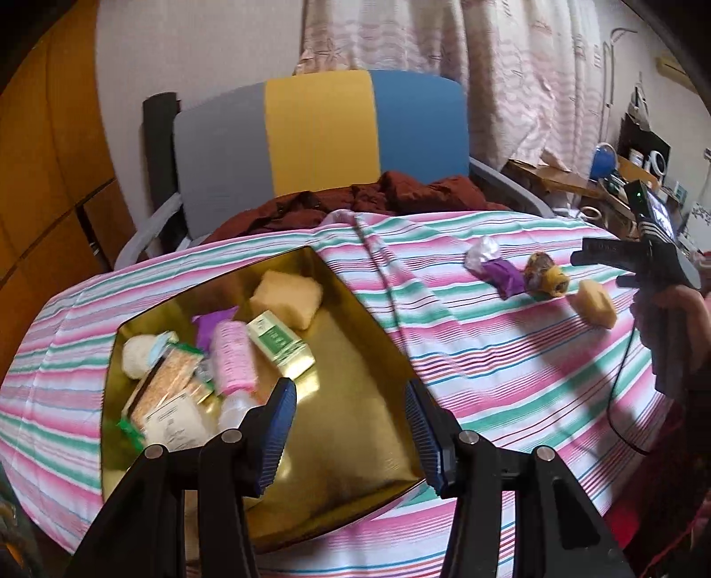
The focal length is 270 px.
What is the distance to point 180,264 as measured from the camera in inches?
16.85

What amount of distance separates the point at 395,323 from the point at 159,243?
4.066ft

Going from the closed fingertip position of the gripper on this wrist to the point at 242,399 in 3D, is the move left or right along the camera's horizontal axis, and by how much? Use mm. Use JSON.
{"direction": "left", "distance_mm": 84}

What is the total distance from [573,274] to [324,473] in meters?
0.496

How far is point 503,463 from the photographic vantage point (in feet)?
0.215

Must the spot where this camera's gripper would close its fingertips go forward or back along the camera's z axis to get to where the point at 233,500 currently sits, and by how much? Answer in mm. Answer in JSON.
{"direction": "back", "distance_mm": 81}

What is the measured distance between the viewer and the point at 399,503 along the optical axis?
0.154m

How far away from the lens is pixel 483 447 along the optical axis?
0.226 feet

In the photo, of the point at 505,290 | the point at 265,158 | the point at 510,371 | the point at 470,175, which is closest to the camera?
the point at 510,371

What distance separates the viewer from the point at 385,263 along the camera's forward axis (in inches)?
14.37

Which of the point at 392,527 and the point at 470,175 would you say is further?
the point at 470,175

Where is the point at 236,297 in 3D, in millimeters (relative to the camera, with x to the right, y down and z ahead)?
(-141, -16, 320)

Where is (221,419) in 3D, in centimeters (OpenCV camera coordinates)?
(-9.9, 8.3, 18.3)

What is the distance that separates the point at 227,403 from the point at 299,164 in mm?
871

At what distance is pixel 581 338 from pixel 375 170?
84.1cm

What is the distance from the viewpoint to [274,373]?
0.846 feet

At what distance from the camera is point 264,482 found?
6.6 centimetres

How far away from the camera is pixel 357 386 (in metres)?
0.243

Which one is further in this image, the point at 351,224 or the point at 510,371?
the point at 351,224

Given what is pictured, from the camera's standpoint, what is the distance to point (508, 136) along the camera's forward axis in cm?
78.8

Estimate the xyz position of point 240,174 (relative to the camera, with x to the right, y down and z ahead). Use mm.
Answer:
(-387, -486, 832)

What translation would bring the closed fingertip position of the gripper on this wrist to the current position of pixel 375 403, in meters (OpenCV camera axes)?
(0.023, 0.047, 0.099)

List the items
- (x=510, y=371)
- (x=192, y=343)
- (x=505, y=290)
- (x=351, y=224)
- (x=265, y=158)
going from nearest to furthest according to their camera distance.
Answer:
(x=510, y=371)
(x=192, y=343)
(x=505, y=290)
(x=351, y=224)
(x=265, y=158)

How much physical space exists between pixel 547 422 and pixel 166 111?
1.388m

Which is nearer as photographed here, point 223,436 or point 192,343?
point 223,436

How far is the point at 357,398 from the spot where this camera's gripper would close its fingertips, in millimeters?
112

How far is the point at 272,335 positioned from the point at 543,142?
4.365 feet
